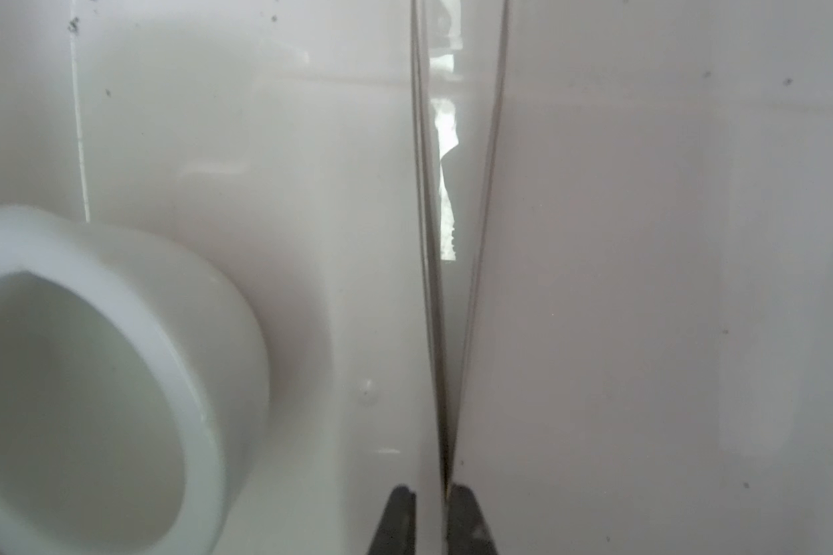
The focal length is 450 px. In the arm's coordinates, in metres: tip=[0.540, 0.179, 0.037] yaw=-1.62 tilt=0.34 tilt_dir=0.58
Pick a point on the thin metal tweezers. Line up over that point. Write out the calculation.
Thin metal tweezers: at (431, 235)
Where the gripper would land: (434, 455)
Offset right in the picture ≈ -0.001 m
Offset up in the picture ≈ 0.051 m
Picture right, in the arm's axes = (cos(yaw), sin(yaw)) = (cos(-1.62), sin(-1.62)) = (-0.049, -0.999)
Picture up, in the arm's axes = (-sin(yaw), cos(yaw)) = (0.999, -0.049)
Move = offset right × picture right + offset up × picture up = -0.001 × (-0.049, -0.999) + 0.051 × (0.999, -0.049) = (0.051, -0.001) m
New position = tip + move = (0.540, 0.179) + (0.051, -0.001) = (0.591, 0.178) m
Length of the move = √(0.051² + (-0.001)²) = 0.051 m
Lined up already (within 0.02 m)? 0.051 ≥ 0.02, so no
